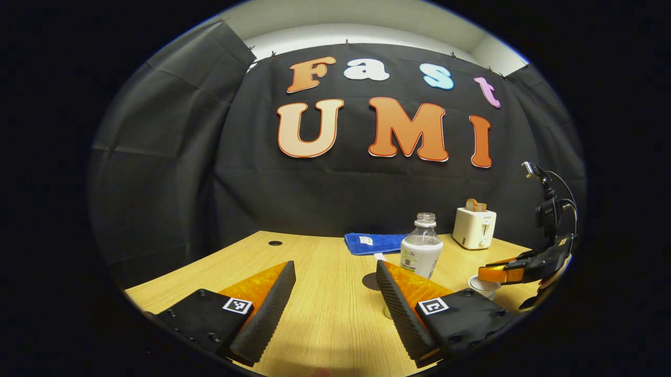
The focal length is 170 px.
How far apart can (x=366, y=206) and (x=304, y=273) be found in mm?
400

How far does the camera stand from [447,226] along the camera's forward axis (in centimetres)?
66.3

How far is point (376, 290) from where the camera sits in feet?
1.050

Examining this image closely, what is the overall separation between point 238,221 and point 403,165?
32.17 inches

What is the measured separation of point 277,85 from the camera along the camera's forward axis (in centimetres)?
67.5

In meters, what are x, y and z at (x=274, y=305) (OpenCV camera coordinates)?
(-0.039, 0.082, 0.078)

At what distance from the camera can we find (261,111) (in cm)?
68.3

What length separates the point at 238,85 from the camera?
0.673m

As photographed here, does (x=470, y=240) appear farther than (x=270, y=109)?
No

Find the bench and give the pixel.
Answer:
[325,314]

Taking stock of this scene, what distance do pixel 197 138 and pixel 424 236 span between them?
901mm

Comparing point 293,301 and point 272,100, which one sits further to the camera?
point 272,100

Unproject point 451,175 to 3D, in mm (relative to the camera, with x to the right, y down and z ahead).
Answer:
(513, -85, 620)

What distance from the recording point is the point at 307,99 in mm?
670

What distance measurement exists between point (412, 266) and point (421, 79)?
0.928 meters

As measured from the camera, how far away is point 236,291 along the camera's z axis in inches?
3.04

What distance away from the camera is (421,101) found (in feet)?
1.969

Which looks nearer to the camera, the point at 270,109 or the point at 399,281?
the point at 399,281

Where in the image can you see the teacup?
[483, 286]
